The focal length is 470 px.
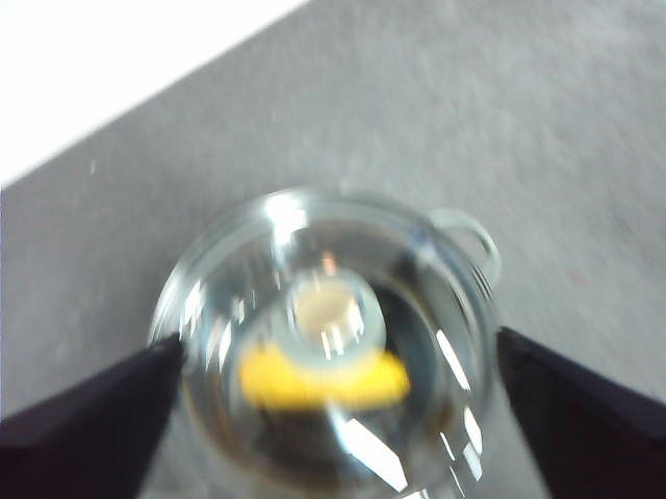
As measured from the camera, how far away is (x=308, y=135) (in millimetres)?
581

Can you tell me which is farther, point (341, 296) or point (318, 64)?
point (318, 64)

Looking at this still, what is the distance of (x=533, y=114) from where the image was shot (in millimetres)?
591

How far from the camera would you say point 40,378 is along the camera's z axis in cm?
45.9

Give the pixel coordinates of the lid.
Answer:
[437,313]

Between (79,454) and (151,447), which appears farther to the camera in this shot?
(151,447)

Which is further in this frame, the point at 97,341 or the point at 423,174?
the point at 423,174

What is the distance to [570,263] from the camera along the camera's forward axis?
0.504m

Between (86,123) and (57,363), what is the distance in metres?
0.288

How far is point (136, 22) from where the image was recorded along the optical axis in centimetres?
52.8

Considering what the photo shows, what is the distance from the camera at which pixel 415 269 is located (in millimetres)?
396

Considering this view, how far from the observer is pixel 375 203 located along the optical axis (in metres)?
0.391

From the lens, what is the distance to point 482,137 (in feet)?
1.894

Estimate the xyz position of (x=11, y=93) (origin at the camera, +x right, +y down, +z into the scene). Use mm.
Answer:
(-338, -162, 486)

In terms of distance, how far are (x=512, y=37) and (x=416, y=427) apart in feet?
1.765

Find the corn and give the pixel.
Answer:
(324,384)

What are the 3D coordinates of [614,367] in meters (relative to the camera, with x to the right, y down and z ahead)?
(0.262, 0.113, 0.456)

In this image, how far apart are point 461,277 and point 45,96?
0.478 metres

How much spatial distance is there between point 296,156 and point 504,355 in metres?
0.471
